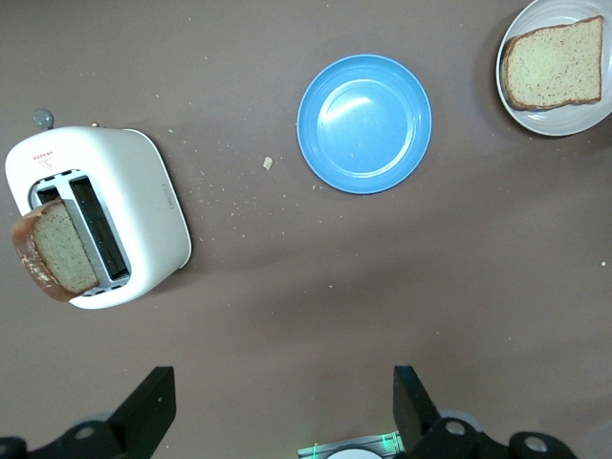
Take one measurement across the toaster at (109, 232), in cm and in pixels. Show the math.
Physical span ~ 21.4 cm
Opposite edges: (67, 127), (135, 297)
Apparent span = sqrt((135 - 67)**2 + (297 - 127)**2) = 183 px
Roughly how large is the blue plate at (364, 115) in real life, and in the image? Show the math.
Physical span ~ 19.8 cm
Opposite edges: (315, 173), (412, 75)
Apparent span = sqrt((412 - 315)**2 + (173 - 75)**2) = 138 px
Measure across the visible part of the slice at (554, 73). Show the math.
Physical span ~ 11.2 cm
Opposite edges: (549, 27), (559, 106)
Apparent span = sqrt((559 - 549)**2 + (106 - 27)**2) = 80 px
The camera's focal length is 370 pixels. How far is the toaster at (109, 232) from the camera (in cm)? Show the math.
Distance = focal length * physical span / apparent span = 370 * 21.4 / 183 = 43.3 cm
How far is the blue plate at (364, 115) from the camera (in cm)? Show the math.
Distance = focal length * physical span / apparent span = 370 * 19.8 / 138 = 53.1 cm
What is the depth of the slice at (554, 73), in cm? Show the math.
Distance = focal length * physical span / apparent span = 370 * 11.2 / 80 = 51.8 cm
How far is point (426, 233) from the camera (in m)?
0.605
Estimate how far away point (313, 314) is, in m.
0.637
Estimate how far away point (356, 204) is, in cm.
59.6
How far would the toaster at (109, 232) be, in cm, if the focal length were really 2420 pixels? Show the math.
Distance = focal length * physical span / apparent span = 2420 * 21.4 / 183 = 283.0 cm
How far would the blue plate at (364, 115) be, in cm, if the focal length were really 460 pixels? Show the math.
Distance = focal length * physical span / apparent span = 460 * 19.8 / 138 = 66.0 cm
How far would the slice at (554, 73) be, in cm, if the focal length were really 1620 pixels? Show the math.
Distance = focal length * physical span / apparent span = 1620 * 11.2 / 80 = 226.8 cm
